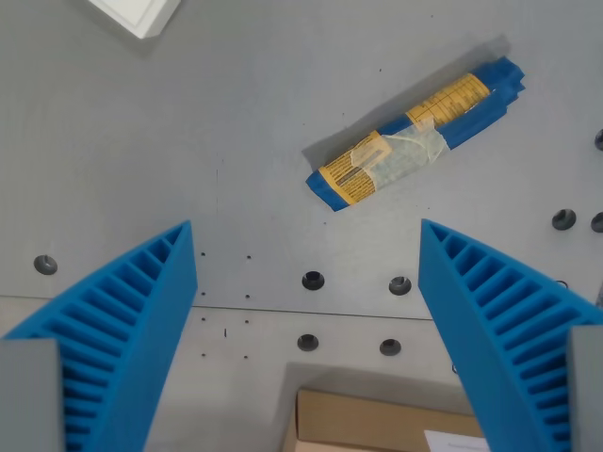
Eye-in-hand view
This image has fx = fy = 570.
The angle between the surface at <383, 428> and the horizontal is 90 deg.
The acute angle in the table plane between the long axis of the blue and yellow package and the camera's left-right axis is 33 deg.
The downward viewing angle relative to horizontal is 65 deg.
